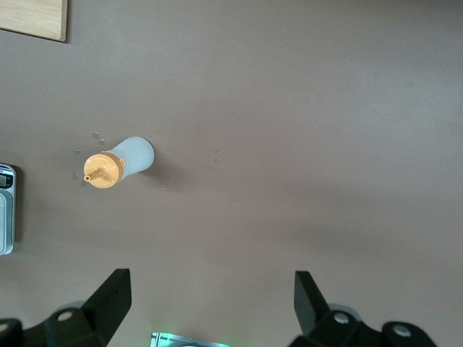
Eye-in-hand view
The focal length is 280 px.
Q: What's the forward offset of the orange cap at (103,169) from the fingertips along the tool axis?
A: About 0.26 m along the axis.
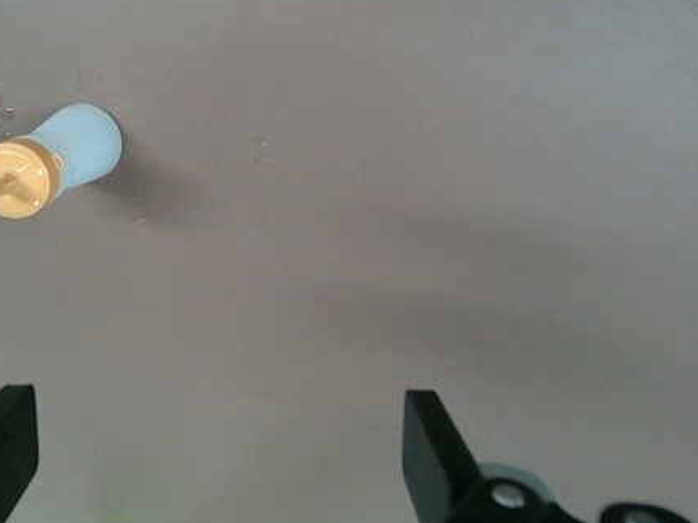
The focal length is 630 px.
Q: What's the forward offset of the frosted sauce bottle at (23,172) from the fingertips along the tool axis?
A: About 0.26 m along the axis.
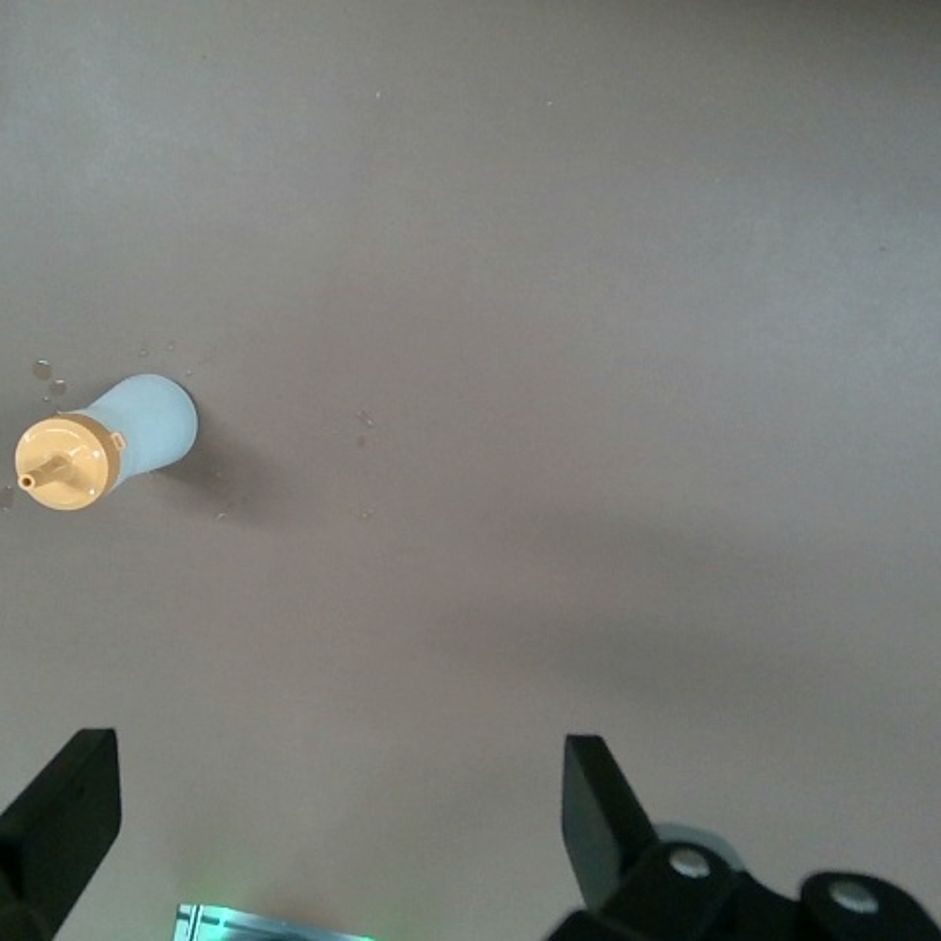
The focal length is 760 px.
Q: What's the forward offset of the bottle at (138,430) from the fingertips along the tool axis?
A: About 0.32 m along the axis.
